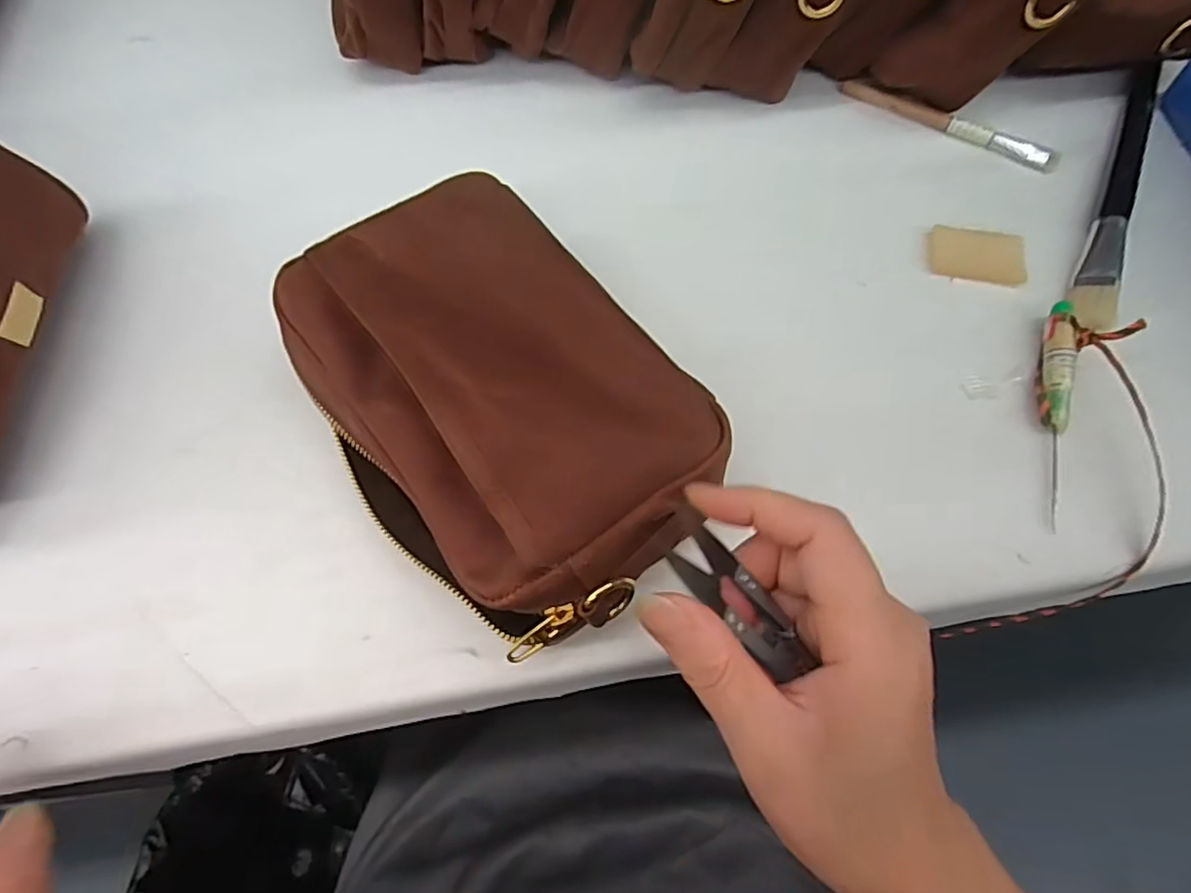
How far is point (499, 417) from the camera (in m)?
0.23
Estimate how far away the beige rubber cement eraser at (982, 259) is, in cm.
33.4
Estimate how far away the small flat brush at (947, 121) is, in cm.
37.6
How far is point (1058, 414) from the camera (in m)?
0.29
